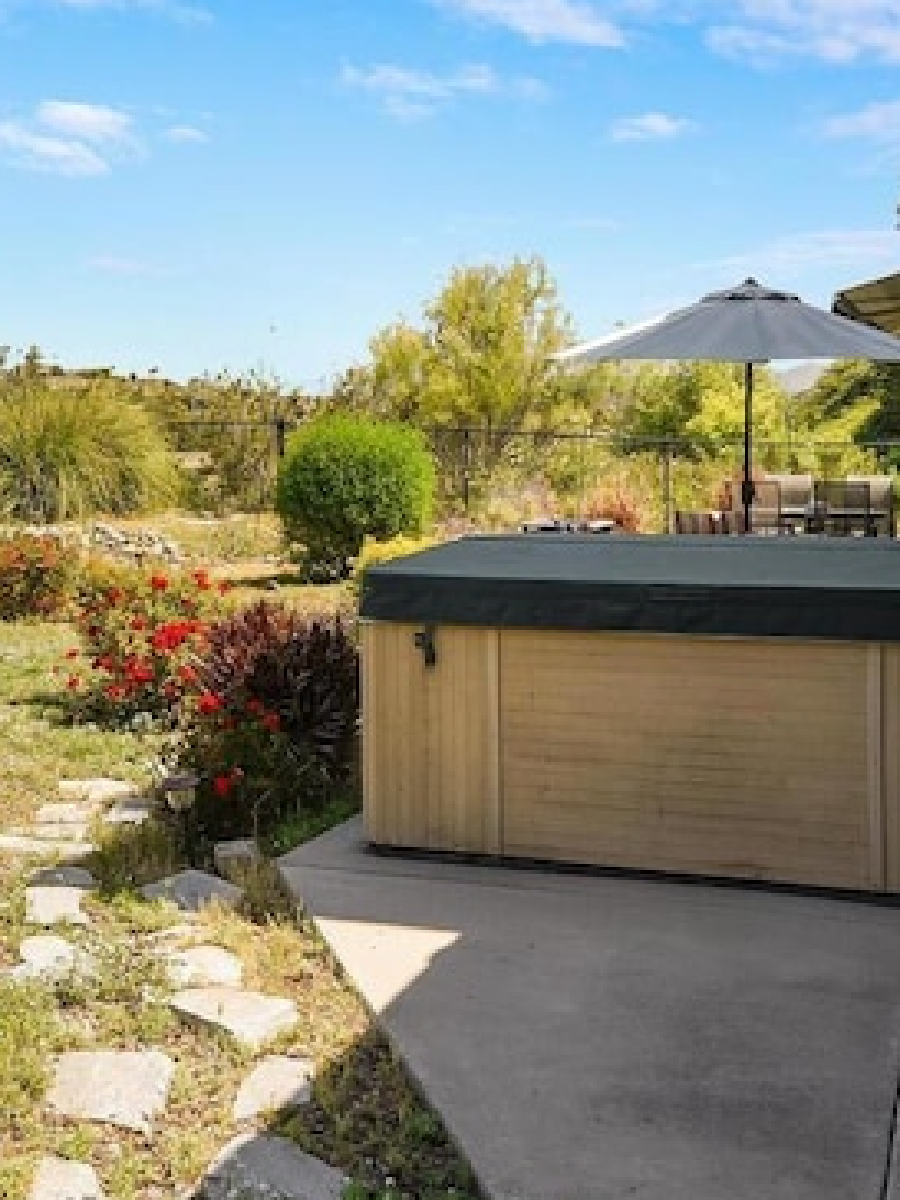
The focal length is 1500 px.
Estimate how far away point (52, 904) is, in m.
4.66
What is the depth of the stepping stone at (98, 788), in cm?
621.7
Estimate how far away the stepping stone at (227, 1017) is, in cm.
375.0
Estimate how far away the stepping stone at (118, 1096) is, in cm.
337.5
